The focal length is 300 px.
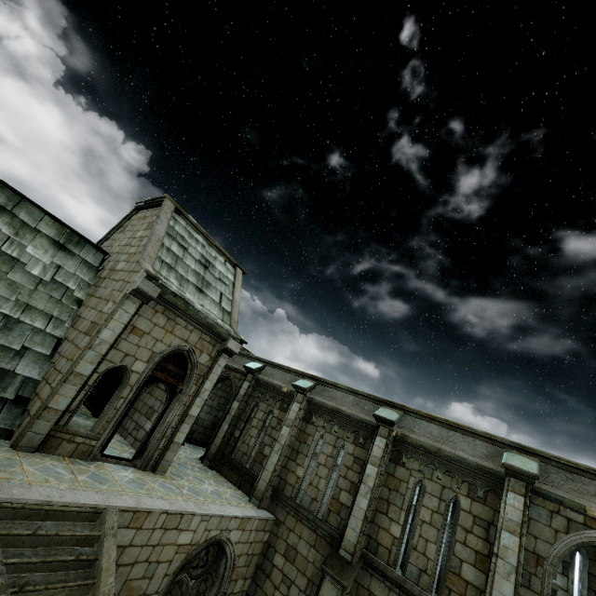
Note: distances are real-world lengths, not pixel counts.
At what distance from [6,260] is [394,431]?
41.7 ft

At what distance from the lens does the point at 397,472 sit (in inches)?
381

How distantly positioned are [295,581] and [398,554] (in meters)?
3.43

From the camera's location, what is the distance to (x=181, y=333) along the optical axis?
962 centimetres

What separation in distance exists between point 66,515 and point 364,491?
7.82 meters

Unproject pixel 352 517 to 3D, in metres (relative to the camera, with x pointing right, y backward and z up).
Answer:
(1.69, -9.27, -6.82)

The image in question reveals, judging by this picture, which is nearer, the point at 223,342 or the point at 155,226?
the point at 155,226

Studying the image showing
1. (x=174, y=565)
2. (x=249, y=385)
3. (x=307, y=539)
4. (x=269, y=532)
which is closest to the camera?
(x=174, y=565)

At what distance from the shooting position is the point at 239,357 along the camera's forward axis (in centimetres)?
1608

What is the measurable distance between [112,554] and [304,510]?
249 inches

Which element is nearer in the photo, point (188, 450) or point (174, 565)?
point (174, 565)

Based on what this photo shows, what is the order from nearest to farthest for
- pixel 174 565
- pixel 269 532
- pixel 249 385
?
pixel 174 565
pixel 269 532
pixel 249 385

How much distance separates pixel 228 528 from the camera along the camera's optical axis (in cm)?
901

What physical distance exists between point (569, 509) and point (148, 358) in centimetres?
1172

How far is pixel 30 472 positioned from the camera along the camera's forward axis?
612 centimetres

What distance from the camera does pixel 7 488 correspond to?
5.28m

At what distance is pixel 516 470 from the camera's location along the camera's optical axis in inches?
305

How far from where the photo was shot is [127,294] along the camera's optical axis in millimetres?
8211

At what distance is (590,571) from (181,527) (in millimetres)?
11696

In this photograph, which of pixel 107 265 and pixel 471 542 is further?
pixel 107 265

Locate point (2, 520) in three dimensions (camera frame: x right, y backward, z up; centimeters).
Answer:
(-499, -503, -375)

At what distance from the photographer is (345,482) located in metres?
10.3

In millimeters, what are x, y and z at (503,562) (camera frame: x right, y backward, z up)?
(4988, -7238, -6413)
